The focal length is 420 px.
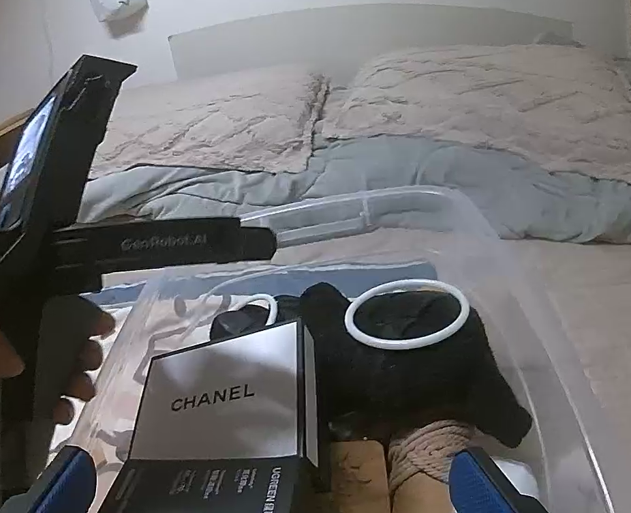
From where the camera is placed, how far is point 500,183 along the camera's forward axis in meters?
0.707

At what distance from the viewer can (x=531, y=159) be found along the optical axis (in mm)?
709

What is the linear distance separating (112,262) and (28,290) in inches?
1.42

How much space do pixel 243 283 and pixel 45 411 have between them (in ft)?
1.433

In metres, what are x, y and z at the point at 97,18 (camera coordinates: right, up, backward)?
(-0.582, 0.714, -0.949)

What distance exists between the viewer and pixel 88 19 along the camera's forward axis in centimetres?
101.8

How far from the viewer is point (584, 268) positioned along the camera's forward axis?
1.911 feet

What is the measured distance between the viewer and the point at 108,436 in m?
0.400

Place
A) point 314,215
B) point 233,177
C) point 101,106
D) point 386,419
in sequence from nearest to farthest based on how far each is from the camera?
point 101,106, point 386,419, point 314,215, point 233,177

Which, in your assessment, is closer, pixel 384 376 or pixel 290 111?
pixel 384 376

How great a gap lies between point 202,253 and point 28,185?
8.2cm

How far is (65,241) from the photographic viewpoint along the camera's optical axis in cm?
14.1

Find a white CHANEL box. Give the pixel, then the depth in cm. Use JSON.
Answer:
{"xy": [224, 400], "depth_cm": 21.8}

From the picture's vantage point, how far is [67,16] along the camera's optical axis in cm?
100.6

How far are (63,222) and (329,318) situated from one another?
0.190m

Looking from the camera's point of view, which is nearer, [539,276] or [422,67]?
[539,276]

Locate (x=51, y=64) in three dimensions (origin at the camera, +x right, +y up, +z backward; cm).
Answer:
(-83.0, 68.0, -108.9)

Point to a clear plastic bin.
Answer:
[408,198]

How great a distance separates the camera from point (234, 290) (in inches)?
22.23
